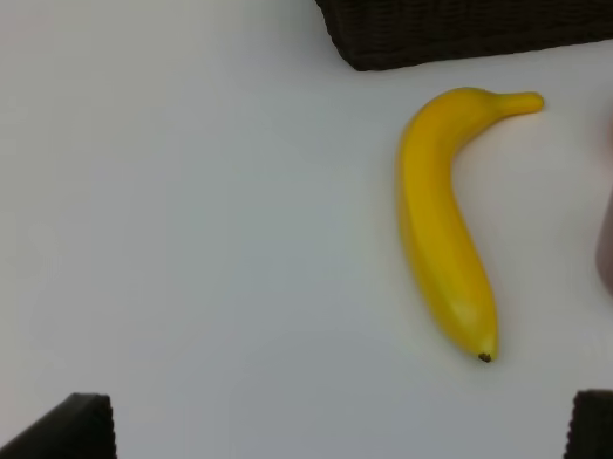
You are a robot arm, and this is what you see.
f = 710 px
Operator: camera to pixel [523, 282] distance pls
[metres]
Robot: 0.403
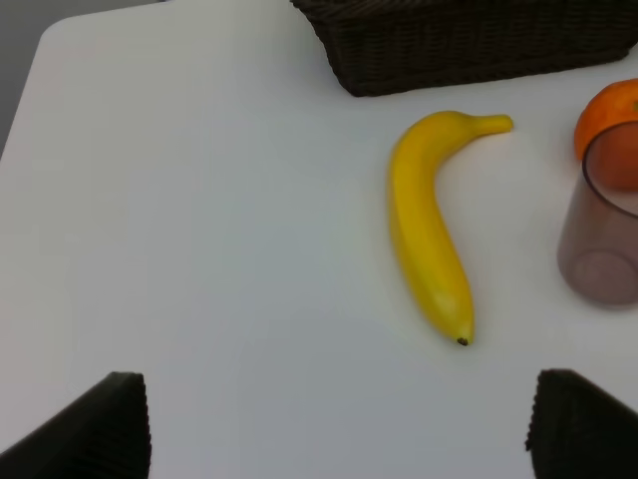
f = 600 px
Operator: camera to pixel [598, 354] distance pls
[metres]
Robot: 0.366
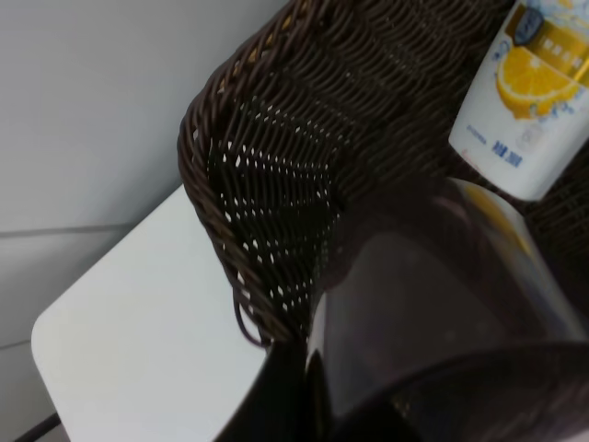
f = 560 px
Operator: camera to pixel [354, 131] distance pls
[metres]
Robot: 0.313
